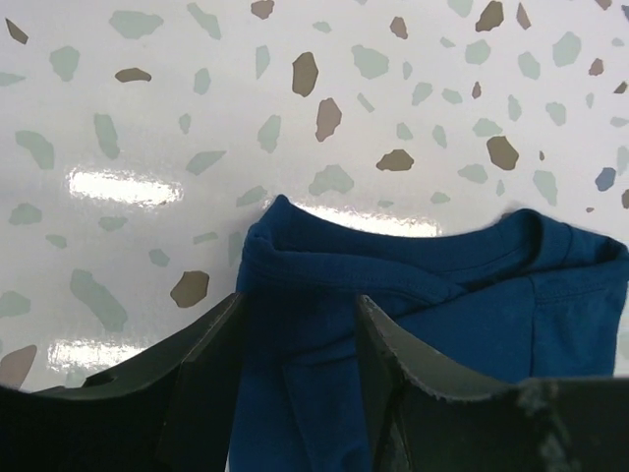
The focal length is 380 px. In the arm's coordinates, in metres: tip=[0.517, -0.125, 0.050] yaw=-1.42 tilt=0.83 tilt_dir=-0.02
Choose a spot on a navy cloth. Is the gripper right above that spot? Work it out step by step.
Navy cloth: pixel (518, 297)
Going straight down, the gripper lands at: (292, 293)
Error right in the image ≈ 0.117 m
Error up in the image ≈ -0.006 m
Image right, in the arm's axes = (cos(yaw), sin(yaw)) = (cos(-1.42), sin(-1.42)) = (0.150, -0.989)
Image up, in the arm's axes = (-sin(yaw), cos(yaw)) = (0.989, 0.150)
Move = error right × image right + error up × image up = 0.117 × (0.150, -0.989) + (-0.006) × (0.989, 0.150) = (0.012, -0.117) m
Goal = tip + move = (0.517, -0.125) + (0.012, -0.117) = (0.529, -0.242) m
Length of the move = √(0.012² + (-0.117)²) = 0.118 m
Lined up (within 0.02 m)? 0.118 ≥ 0.02, so no
